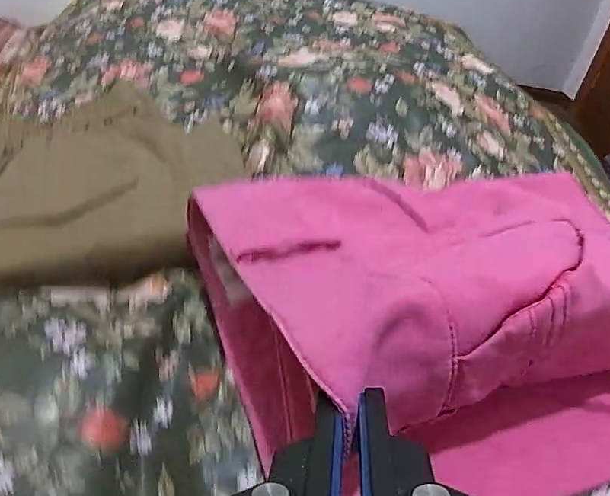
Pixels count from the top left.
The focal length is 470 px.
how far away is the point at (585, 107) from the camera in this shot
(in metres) 2.085 m
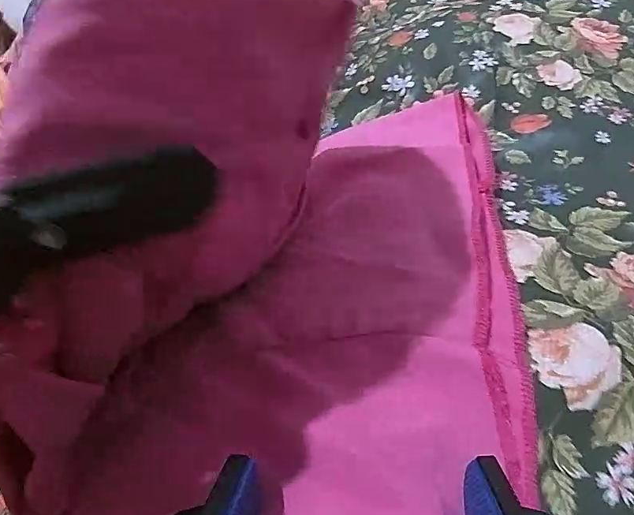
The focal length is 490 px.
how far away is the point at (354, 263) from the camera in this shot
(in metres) 0.181 m
